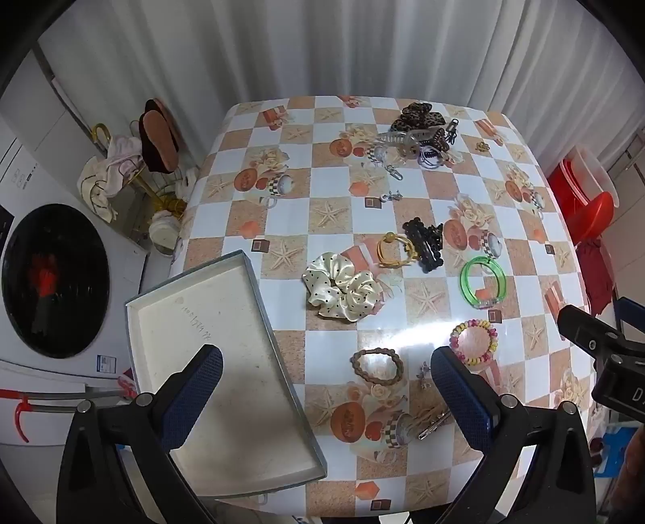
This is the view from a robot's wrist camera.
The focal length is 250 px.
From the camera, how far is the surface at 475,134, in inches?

Approximately 16.8 inches

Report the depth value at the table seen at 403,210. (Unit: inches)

Approximately 14.1 inches

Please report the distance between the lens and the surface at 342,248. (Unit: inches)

Approximately 13.4 inches

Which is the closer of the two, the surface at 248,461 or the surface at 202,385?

The surface at 202,385

